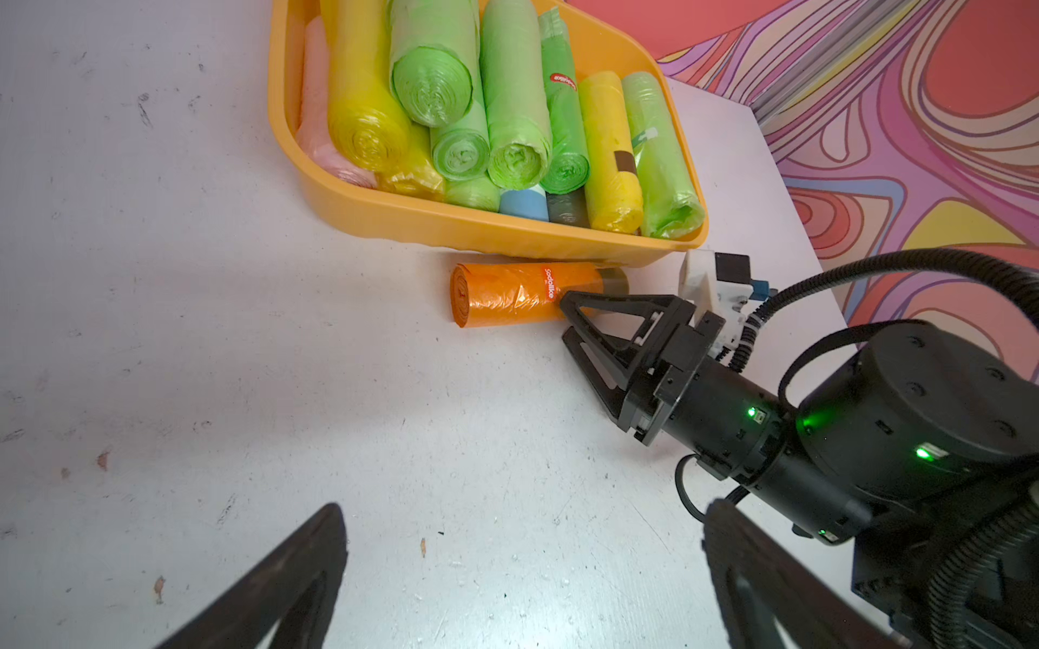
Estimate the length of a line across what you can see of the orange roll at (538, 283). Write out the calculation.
Physical size ≈ 4.1 cm
Endpoints: (538, 263), (539, 321)
Size in the image = √((539 - 538)² + (321 - 263)²) = 58 px
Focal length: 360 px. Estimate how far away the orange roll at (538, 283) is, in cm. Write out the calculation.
Depth = focal length × physical size / size in the image = 360 × 4.1 / 58 = 25.4 cm
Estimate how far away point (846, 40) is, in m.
0.584
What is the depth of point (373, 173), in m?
0.231
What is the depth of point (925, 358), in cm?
15.7
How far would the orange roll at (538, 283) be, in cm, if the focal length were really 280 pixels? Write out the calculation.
Depth = focal length × physical size / size in the image = 280 × 4.1 / 58 = 19.8 cm
